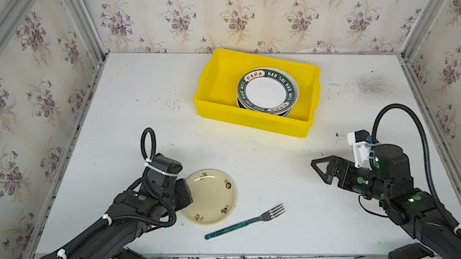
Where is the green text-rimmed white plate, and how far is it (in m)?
(275, 91), 1.051 m
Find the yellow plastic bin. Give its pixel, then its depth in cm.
(215, 97), 111.9 cm
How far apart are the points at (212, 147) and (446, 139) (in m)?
0.765
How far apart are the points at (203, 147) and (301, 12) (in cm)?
59.5
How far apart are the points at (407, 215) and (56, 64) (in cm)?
102.4
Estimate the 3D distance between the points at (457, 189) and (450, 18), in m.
0.538
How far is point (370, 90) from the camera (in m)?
1.139
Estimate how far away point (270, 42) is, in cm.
126.2
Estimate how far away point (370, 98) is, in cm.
111.7
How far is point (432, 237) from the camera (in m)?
0.559
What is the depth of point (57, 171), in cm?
97.0
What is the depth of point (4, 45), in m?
0.732
